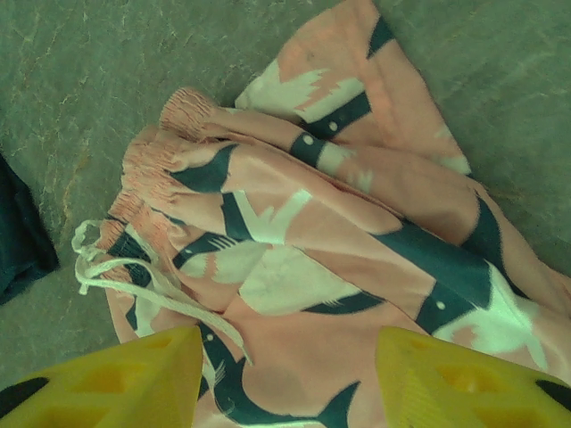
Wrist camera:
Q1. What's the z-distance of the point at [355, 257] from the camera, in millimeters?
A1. Its depth is about 183 millimeters.

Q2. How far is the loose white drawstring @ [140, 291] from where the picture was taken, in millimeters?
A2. It's about 217 millimeters away.

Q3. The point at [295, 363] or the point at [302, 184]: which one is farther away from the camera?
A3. The farther one is the point at [295, 363].

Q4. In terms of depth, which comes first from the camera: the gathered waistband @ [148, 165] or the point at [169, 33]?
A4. The gathered waistband @ [148, 165], by the look of it.

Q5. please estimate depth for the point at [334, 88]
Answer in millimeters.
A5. Depth: 162 millimeters.

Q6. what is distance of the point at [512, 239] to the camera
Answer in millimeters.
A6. 141 millimeters, roughly.

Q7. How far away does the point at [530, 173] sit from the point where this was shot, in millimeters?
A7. Somewhere near 155 millimeters.

